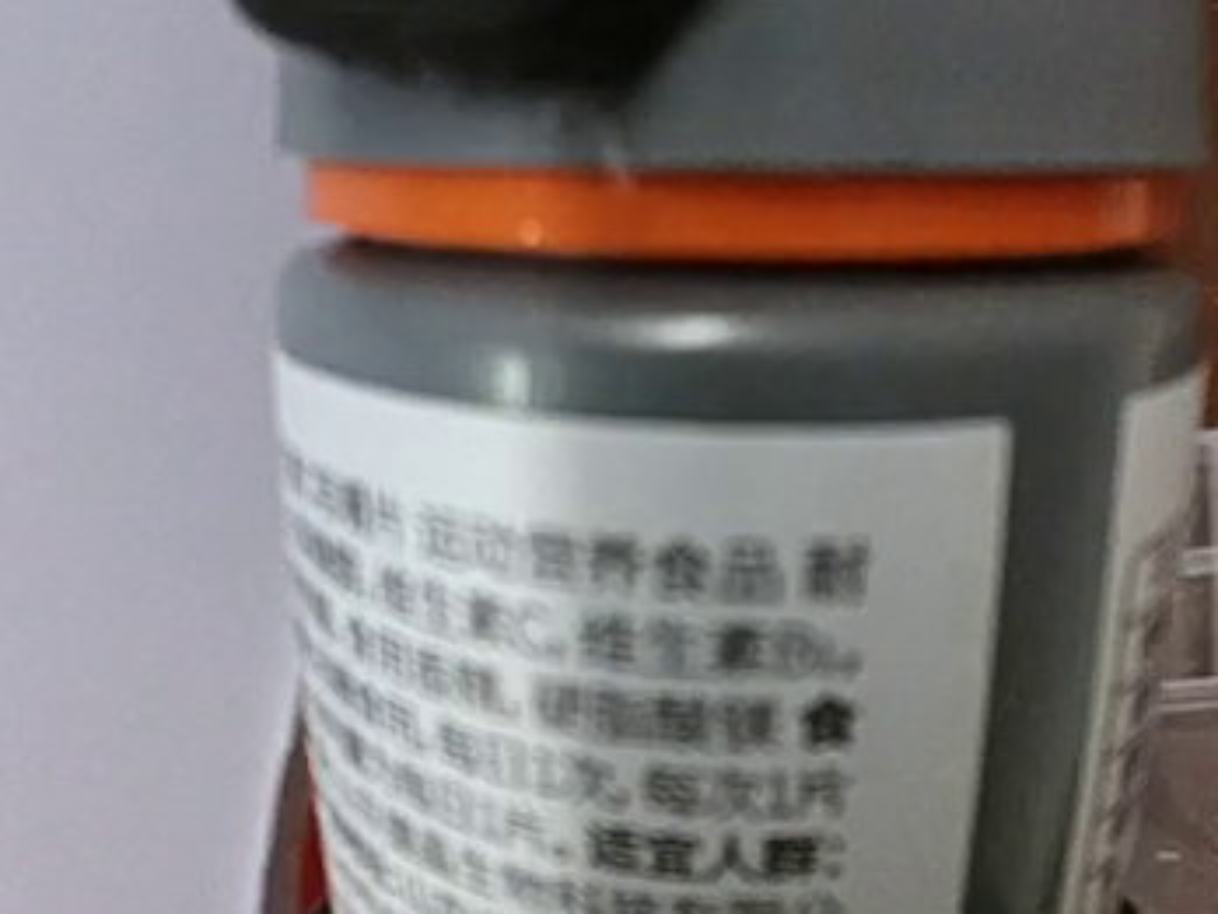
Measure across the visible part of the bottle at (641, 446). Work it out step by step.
Physical span ≈ 4.7 cm
Edge pixels: (285, 446), (1191, 446)
Span in the image = 1191 - 285 = 906 px
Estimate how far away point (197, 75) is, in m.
0.655
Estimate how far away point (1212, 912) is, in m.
0.235
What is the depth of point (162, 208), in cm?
62.8
